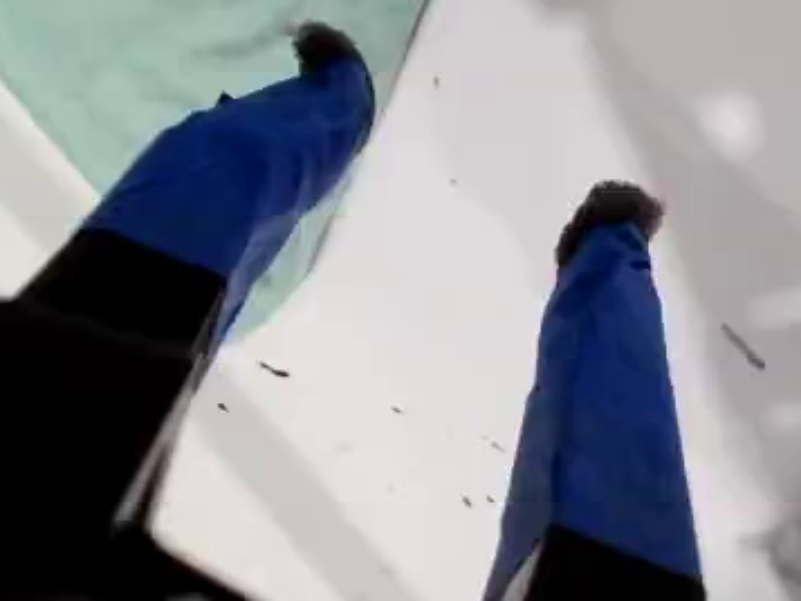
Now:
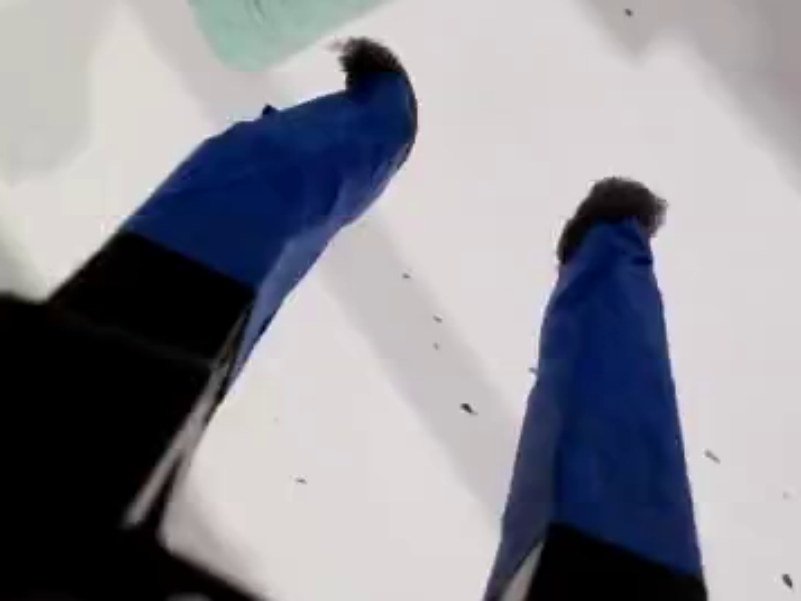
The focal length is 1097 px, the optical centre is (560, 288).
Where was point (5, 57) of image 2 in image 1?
out of view
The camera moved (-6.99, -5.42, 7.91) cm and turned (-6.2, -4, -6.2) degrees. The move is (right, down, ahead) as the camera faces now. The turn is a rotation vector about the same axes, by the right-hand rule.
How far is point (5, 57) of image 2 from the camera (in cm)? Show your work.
Match in image 1: out of view, so can't triangulate
Depth by eye ≈ 32.9 cm
